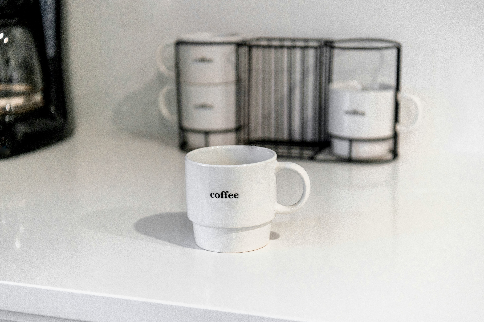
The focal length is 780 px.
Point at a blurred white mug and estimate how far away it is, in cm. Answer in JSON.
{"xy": [365, 118], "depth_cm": 98.1}
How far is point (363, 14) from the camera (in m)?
1.043
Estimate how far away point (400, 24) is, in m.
1.030
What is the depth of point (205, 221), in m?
0.748
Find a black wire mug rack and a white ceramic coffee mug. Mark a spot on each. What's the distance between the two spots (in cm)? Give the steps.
Black wire mug rack: pixel (305, 95), depth ≈ 109.5 cm
White ceramic coffee mug: pixel (235, 195), depth ≈ 73.8 cm
Offset across the image ≈ 15.7 cm
Depth offset = 109.5 - 73.8 = 35.7 cm
Straight-line distance = sqrt(offset across the image^2 + depth offset^2) = sqrt(15.7^2 + 35.7^2) = 39.0 cm
